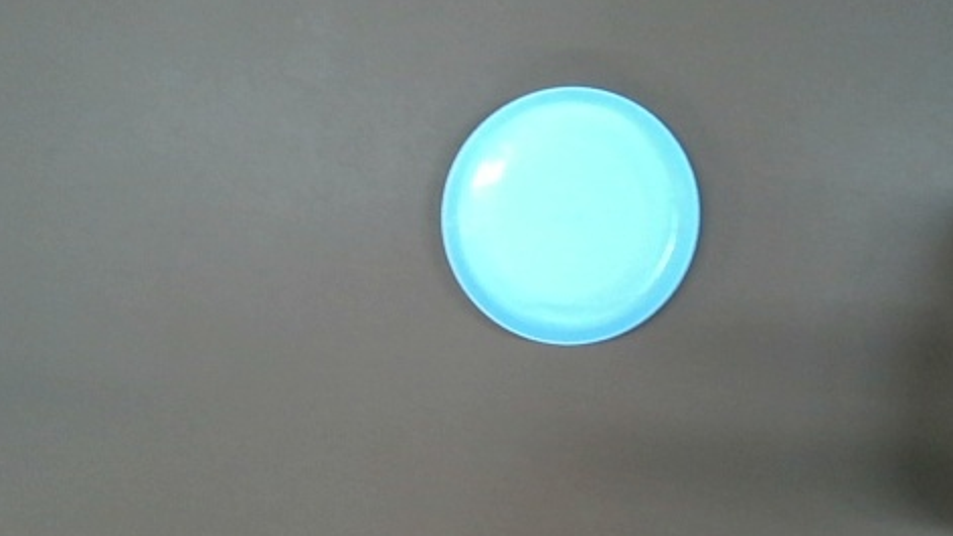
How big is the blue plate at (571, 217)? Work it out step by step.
Physical size ≈ 18.9 cm
Edge pixels: (442, 216), (701, 216)
Size in the image = 701 - 442 = 259 px
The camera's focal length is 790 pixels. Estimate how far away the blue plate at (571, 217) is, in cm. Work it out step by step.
Depth = focal length * physical size / size in the image = 790 * 18.9 / 259 = 57.6 cm
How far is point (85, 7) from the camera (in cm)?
59.6
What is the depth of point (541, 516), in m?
0.632
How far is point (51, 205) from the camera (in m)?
0.625
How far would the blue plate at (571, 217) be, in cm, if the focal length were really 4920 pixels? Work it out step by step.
Depth = focal length * physical size / size in the image = 4920 * 18.9 / 259 = 359.0 cm
